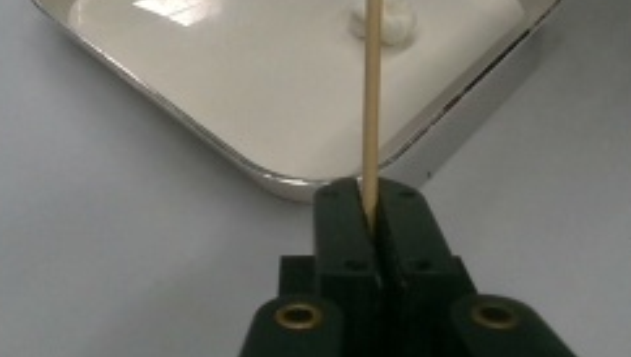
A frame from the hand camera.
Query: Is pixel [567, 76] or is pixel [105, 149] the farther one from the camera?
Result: Pixel [567, 76].
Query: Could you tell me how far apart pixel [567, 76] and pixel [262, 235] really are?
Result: 0.125 m.
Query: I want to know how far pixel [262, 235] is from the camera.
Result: 0.157 m.
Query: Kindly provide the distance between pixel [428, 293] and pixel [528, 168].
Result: 0.116 m.
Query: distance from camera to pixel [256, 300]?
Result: 0.145 m.
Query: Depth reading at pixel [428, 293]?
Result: 0.073 m.
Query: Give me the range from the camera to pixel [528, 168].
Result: 0.176 m.
